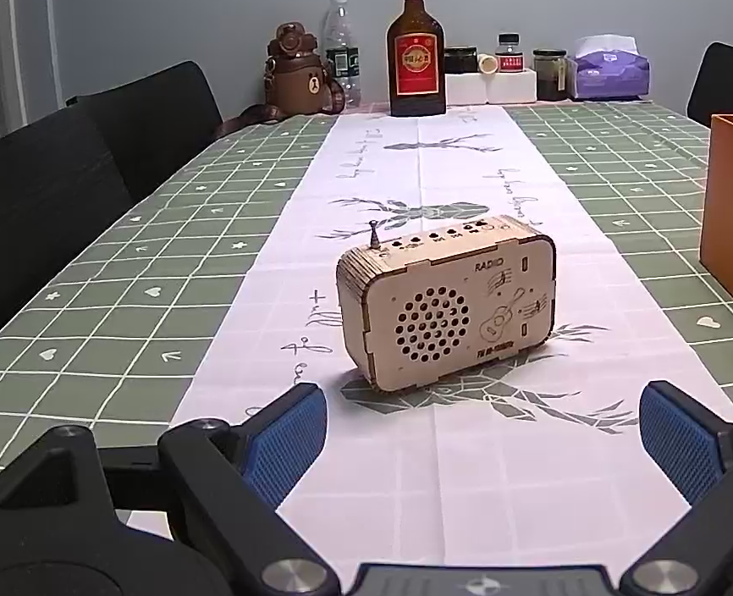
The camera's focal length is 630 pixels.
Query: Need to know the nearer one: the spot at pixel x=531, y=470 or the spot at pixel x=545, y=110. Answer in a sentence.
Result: The spot at pixel x=531, y=470 is nearer the lens.
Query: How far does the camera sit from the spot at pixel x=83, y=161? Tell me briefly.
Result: Roughly 65.6 cm.
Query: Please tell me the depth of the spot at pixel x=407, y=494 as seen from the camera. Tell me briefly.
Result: 26.9 cm.
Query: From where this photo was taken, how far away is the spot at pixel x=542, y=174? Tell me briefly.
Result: Roughly 67.9 cm from the viewpoint.
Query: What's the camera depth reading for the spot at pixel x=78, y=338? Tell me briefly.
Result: Estimated at 42.5 cm.
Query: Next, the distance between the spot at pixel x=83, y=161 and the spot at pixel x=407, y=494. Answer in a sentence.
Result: My estimate is 56.6 cm.
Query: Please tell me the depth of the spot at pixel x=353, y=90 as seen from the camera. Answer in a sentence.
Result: It's about 117.0 cm away.
